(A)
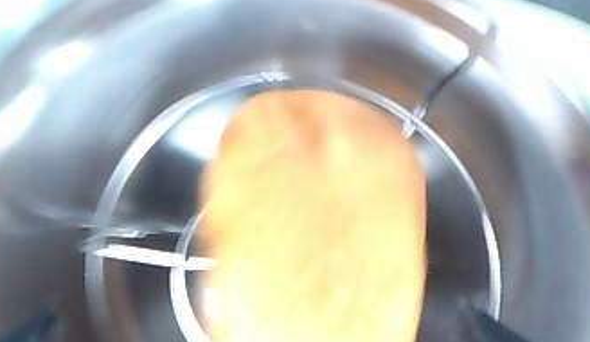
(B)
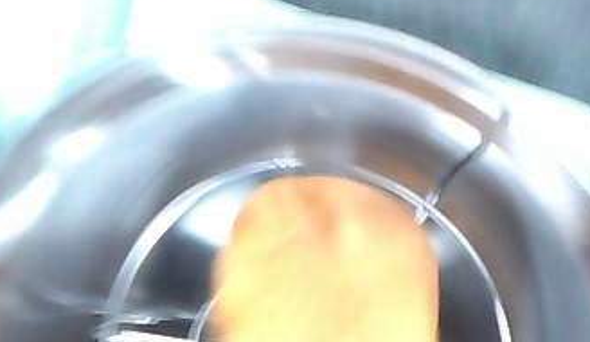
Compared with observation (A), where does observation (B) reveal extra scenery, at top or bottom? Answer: top
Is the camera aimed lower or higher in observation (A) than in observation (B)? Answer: lower
